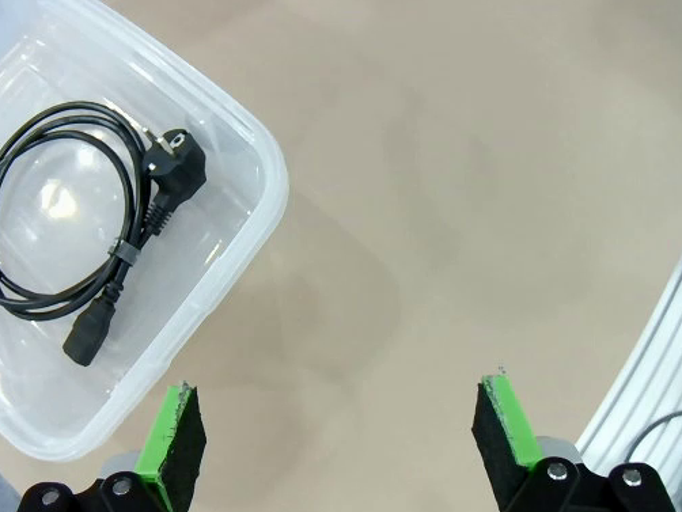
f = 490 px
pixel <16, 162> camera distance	33.1 cm.
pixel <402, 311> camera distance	33.8 cm.
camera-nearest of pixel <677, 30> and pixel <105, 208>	Pixel <105, 208>.
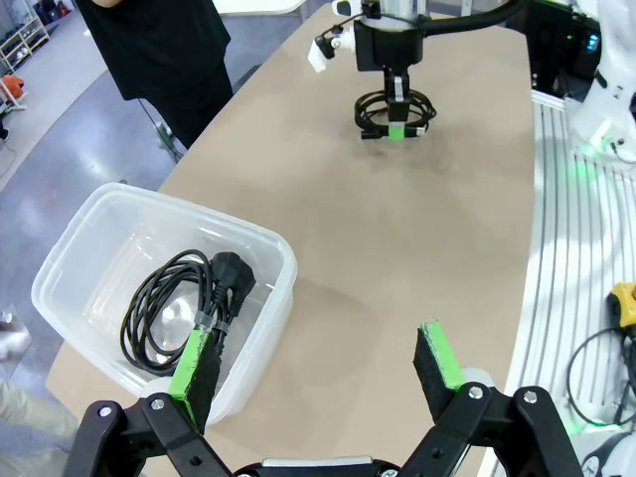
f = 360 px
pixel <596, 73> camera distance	61.6 cm.
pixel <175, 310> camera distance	45.7 cm.
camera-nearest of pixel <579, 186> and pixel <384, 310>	Pixel <384, 310>.
